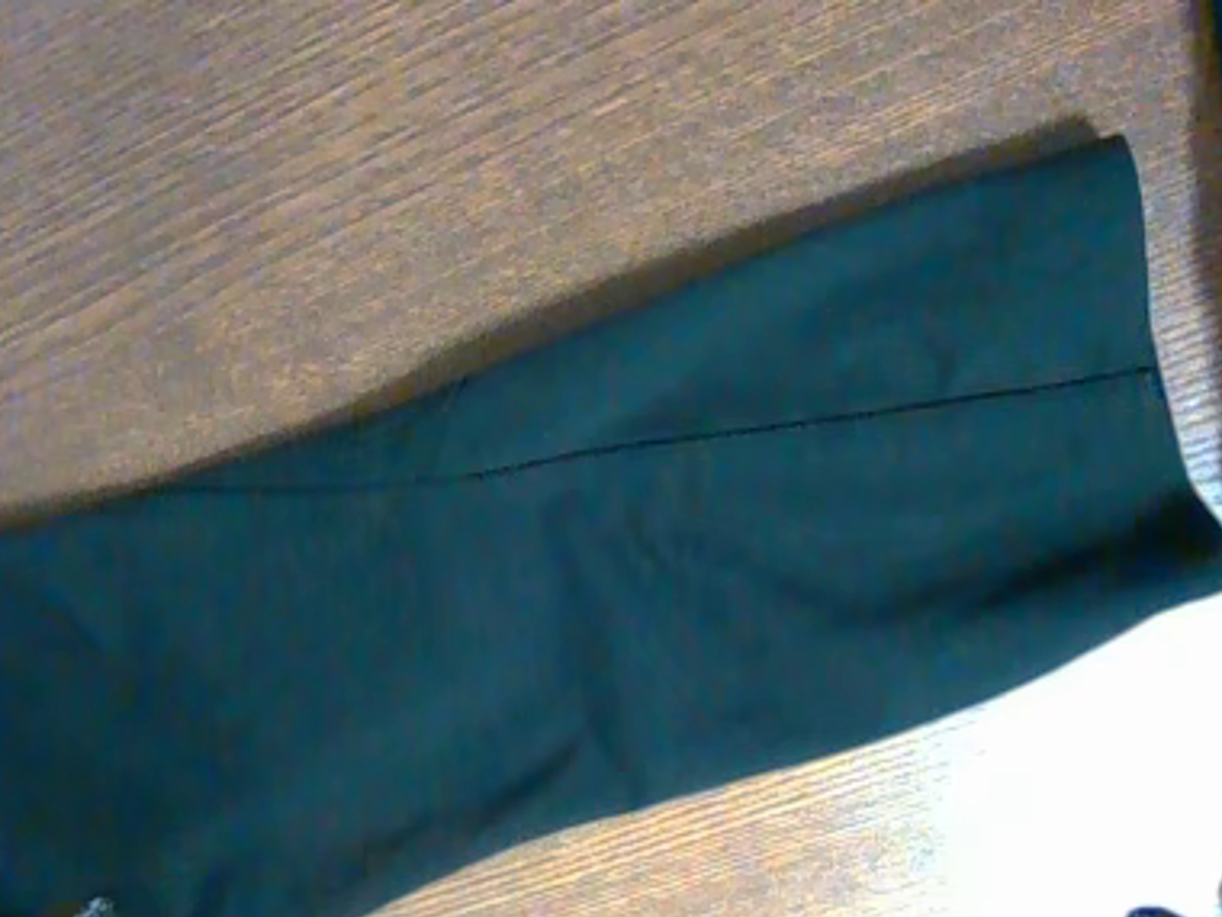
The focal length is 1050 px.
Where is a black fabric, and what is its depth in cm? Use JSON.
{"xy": [731, 535], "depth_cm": 28.8}
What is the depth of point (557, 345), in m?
0.281
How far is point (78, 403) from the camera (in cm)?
30.3
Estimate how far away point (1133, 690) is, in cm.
28.7
